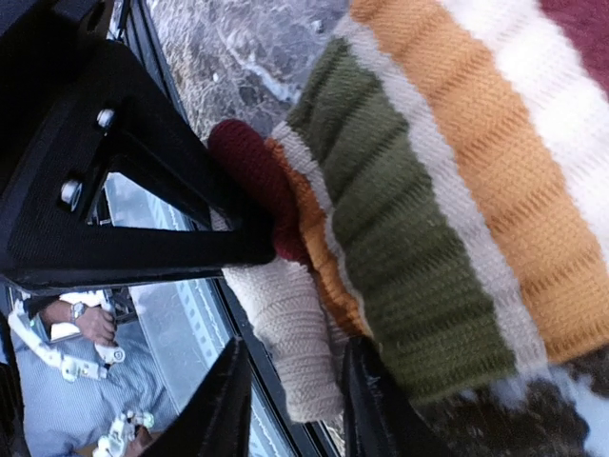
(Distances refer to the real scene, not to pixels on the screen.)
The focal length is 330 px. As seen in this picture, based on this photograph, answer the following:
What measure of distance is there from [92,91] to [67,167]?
0.021m

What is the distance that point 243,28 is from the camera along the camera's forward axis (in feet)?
0.373

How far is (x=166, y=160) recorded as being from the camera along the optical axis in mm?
85

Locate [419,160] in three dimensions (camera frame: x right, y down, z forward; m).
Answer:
(0.025, -0.014, 0.062)

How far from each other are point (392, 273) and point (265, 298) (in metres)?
0.039

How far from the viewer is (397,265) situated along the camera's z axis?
7.0cm

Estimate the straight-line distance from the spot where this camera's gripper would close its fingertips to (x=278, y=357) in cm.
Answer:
1.0

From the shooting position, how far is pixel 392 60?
0.065 m

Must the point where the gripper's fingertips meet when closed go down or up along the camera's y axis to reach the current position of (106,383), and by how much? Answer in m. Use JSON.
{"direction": "down", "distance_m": 0.453}

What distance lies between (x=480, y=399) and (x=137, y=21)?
0.363 m

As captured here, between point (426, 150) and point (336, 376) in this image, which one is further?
point (336, 376)

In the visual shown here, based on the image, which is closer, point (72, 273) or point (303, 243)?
point (72, 273)

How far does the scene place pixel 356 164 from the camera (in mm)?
74

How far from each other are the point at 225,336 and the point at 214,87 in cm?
14.0

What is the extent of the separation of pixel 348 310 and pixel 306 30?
0.084 metres

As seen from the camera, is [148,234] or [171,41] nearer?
[148,234]

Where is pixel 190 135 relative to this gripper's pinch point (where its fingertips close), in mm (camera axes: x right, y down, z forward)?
(-31, -57, 8)

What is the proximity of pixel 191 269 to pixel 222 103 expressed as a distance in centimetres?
8.8

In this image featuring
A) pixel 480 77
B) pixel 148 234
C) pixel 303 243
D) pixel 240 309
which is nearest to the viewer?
pixel 480 77

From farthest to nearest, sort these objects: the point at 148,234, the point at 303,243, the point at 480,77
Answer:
the point at 303,243 → the point at 148,234 → the point at 480,77

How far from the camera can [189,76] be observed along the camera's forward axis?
0.537 ft

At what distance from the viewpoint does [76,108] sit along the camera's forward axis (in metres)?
0.061

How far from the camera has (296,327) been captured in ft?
0.288

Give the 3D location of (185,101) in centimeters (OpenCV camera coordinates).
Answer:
(-6.5, -7.5, 17.5)

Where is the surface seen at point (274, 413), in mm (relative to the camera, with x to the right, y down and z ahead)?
(-12, 105, 165)

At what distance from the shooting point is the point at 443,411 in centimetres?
7.6

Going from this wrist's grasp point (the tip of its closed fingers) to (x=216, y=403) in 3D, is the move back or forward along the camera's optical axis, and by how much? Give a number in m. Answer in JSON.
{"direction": "back", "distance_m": 0.031}
